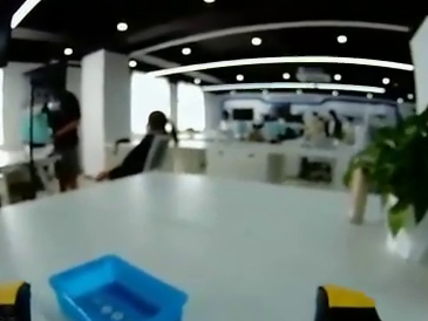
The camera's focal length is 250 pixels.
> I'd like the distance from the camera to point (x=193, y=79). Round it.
About 18 ft
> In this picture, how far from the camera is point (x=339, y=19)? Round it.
About 9 ft
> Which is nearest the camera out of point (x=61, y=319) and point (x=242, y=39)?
Point (x=61, y=319)
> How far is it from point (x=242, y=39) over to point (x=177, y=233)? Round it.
About 14 ft
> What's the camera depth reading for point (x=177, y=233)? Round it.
About 2 ft
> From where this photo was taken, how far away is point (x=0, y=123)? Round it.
About 10 ft
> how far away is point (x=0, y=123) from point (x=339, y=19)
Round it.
About 18 ft
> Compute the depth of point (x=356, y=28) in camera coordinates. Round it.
About 10 ft
